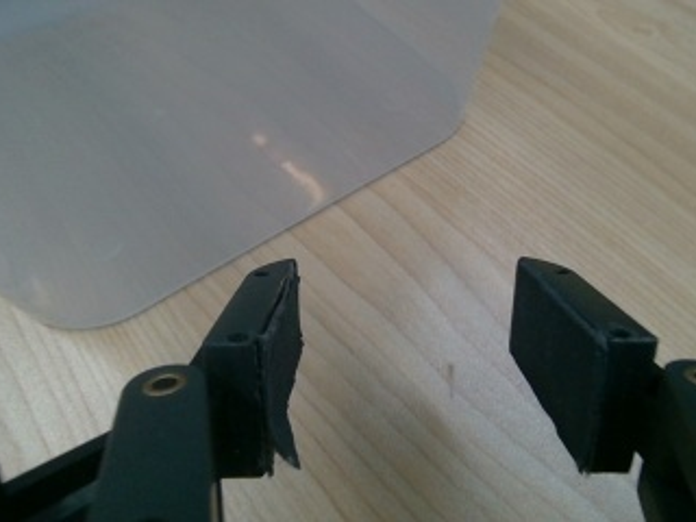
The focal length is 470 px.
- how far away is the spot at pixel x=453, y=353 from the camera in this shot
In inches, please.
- 5.6in.
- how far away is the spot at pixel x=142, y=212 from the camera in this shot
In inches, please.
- 6.5in.
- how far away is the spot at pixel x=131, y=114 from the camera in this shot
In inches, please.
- 7.3in.
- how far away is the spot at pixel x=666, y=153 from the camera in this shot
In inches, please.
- 7.3in.
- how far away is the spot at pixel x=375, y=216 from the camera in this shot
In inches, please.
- 6.5in.
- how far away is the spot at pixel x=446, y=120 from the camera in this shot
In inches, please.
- 7.5in.
